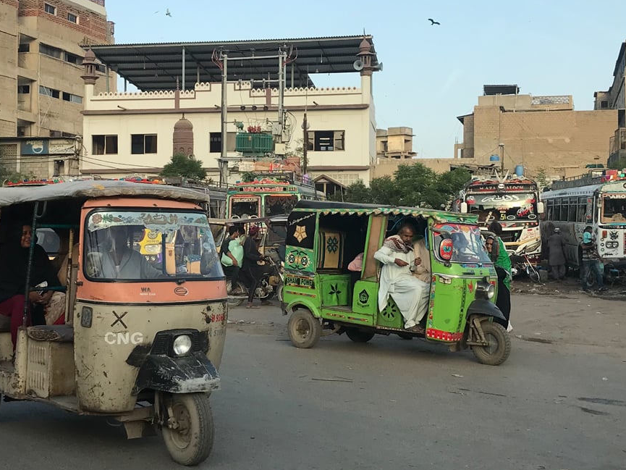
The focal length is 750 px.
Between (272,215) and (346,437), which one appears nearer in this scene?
(346,437)

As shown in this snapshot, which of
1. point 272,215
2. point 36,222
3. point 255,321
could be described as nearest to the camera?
point 36,222

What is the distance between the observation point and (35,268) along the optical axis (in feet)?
23.1

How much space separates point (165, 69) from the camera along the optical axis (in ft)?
185

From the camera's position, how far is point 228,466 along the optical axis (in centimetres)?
562

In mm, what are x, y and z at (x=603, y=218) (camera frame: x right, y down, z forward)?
(8230, -474, 21578)

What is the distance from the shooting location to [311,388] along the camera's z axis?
8.67m

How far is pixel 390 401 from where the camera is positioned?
802 centimetres

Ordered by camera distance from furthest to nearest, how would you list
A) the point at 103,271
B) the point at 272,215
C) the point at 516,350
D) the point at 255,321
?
the point at 272,215
the point at 255,321
the point at 516,350
the point at 103,271

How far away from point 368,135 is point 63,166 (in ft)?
67.1

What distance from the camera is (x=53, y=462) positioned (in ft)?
18.6

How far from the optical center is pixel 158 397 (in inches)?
223

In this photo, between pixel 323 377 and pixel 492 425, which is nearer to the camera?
pixel 492 425

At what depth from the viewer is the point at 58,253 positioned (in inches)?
320

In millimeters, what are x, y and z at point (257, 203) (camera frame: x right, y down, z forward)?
(-1686, -952, 22939)

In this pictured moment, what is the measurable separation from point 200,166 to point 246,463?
1524 inches

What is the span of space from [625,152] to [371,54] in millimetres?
17701

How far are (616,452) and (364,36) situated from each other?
4514 cm

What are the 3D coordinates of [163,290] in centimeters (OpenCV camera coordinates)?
(-116, 43, 581)

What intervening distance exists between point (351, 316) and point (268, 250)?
8675 mm

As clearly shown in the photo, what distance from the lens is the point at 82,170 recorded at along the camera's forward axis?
5044 centimetres

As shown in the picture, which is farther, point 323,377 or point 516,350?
point 516,350

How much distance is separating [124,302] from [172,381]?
0.73m
